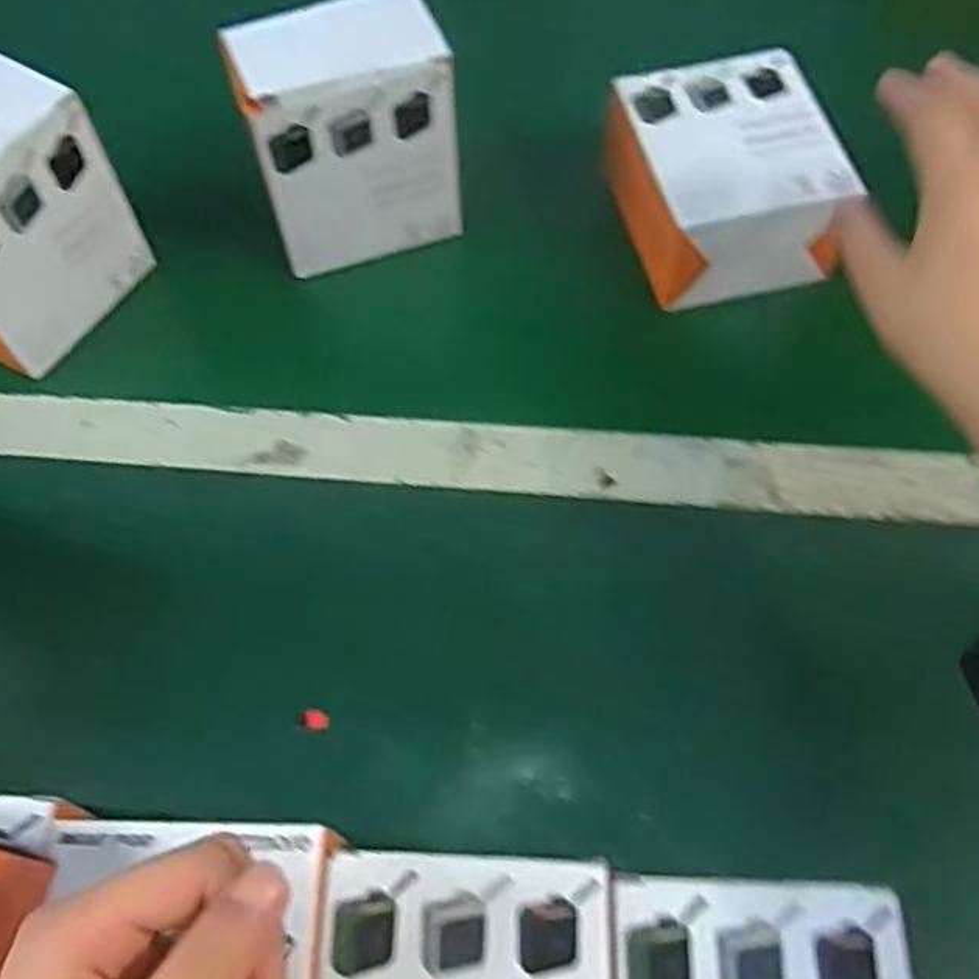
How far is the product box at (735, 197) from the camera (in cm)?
50.2
